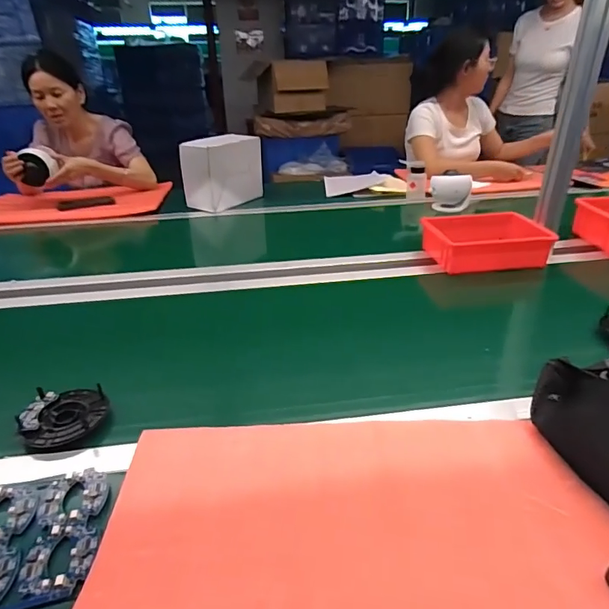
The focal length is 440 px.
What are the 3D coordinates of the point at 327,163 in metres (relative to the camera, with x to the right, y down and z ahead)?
(0.144, -0.888, 2.768)

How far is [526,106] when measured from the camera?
225.6cm

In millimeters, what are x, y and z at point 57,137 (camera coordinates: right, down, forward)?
(-938, -634, 1668)

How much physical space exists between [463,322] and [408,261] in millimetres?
187

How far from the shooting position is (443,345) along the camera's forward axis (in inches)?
38.17

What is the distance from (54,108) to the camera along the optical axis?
1532mm

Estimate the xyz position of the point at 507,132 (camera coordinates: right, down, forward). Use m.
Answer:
(1.037, -0.880, 2.246)

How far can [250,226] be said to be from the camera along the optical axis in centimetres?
150.5

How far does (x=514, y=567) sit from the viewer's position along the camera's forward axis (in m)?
0.387

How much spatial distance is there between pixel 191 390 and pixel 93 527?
0.840 meters

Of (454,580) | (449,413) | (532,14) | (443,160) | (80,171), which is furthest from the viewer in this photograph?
(532,14)

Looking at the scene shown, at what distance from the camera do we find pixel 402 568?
0.397 metres

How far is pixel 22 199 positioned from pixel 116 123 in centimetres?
43.2

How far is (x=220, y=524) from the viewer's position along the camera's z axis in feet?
1.392

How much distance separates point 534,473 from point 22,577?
0.507 metres

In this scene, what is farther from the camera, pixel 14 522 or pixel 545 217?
pixel 545 217

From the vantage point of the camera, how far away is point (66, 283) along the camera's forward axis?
966mm

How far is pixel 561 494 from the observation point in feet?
1.462

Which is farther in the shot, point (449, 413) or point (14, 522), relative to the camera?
point (449, 413)

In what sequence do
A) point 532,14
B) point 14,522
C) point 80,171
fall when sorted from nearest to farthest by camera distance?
1. point 14,522
2. point 80,171
3. point 532,14

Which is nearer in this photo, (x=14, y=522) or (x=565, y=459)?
(x=14, y=522)

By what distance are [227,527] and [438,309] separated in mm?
685

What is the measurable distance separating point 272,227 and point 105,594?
1.295m
